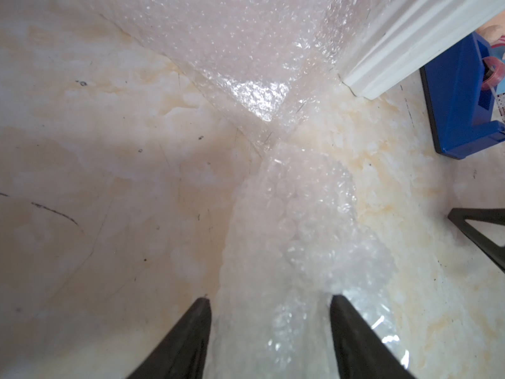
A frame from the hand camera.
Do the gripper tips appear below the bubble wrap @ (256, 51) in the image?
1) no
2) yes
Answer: 2
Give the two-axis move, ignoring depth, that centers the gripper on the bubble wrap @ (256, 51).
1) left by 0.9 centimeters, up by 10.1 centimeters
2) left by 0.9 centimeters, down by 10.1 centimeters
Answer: 1
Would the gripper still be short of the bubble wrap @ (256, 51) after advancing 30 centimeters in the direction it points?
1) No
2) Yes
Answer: 1
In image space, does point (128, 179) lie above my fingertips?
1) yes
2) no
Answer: 1
